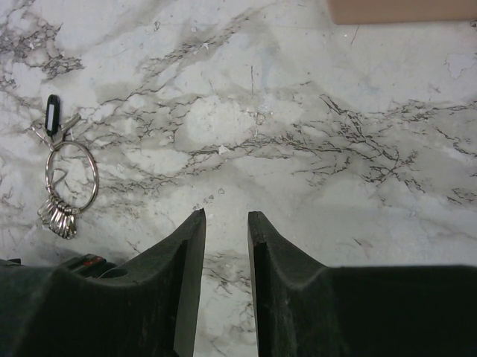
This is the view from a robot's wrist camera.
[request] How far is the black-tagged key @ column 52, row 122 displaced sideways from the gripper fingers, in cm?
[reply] Maybe 20.5cm left.
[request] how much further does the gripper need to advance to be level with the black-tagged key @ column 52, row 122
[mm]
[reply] 185mm in the pointing direction.
